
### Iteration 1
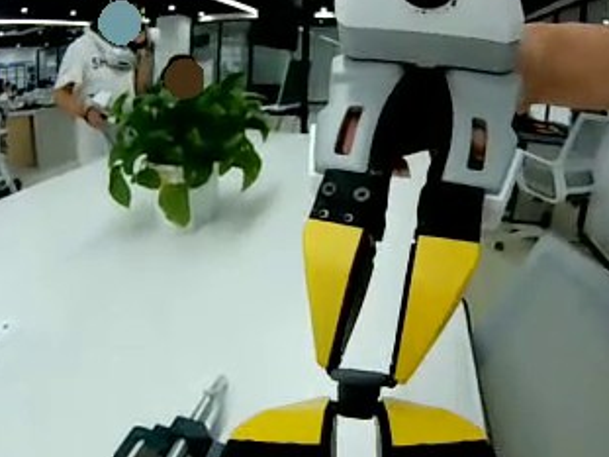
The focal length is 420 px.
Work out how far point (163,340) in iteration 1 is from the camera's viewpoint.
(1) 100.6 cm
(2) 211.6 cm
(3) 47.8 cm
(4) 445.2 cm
3
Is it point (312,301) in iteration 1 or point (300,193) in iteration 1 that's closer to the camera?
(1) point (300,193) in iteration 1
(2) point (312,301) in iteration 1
2

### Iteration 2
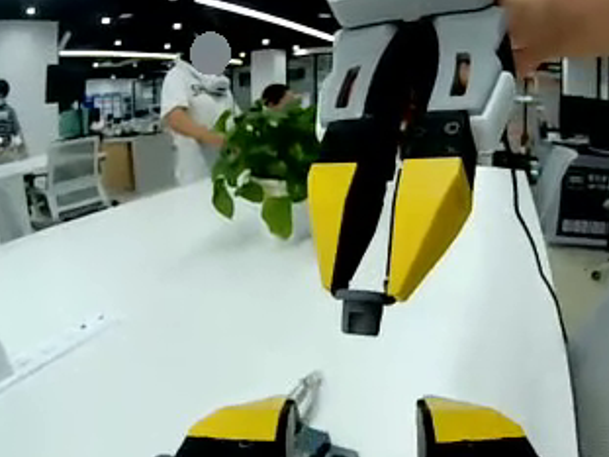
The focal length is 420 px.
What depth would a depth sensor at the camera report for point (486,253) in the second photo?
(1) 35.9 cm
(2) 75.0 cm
2
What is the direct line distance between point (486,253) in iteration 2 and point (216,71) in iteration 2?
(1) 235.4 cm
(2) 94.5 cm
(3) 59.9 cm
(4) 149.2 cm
4

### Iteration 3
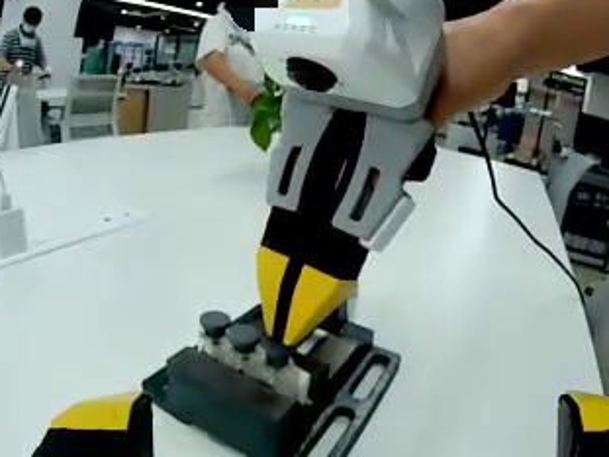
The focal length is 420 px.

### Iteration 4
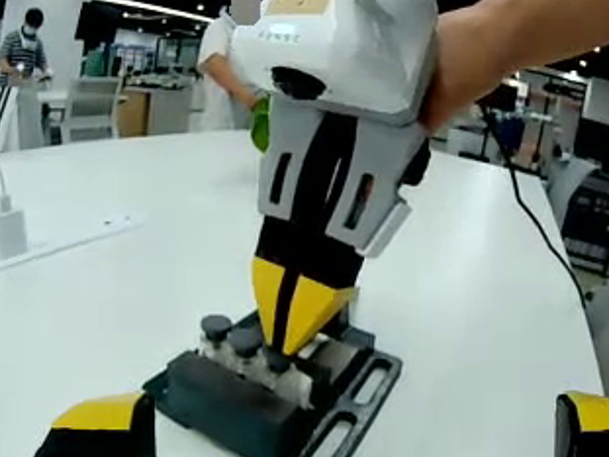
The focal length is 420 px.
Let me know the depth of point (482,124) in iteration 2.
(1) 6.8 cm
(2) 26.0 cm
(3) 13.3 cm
3
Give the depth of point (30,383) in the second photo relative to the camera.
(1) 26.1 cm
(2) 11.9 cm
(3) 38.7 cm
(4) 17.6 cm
3
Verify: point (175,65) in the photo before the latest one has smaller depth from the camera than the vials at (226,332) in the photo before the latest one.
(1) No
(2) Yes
1
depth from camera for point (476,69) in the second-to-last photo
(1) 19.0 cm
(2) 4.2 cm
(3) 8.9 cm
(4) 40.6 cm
1
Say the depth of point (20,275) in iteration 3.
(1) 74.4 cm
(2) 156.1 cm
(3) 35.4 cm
3
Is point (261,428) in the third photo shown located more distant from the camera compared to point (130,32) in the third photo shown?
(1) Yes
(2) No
2
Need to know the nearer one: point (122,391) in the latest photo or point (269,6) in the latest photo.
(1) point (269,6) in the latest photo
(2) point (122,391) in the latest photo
1
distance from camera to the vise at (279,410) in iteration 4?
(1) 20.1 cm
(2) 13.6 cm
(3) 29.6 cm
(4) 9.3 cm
1
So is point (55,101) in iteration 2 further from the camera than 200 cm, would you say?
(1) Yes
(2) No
1
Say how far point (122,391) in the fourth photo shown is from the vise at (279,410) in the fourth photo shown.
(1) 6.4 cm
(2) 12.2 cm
2
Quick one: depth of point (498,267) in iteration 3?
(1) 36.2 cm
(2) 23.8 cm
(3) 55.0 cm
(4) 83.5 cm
3
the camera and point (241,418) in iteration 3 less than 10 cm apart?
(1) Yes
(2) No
2
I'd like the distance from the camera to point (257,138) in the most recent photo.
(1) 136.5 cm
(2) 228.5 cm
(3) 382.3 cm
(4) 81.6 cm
4
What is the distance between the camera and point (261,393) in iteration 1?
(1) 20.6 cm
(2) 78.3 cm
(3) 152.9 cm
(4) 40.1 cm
4
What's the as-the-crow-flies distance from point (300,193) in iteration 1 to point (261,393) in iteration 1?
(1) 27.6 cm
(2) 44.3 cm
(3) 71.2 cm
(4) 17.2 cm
3
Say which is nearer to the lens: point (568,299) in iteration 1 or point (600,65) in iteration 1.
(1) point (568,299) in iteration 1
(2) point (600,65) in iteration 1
2
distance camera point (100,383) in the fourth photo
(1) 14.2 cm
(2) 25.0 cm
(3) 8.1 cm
2
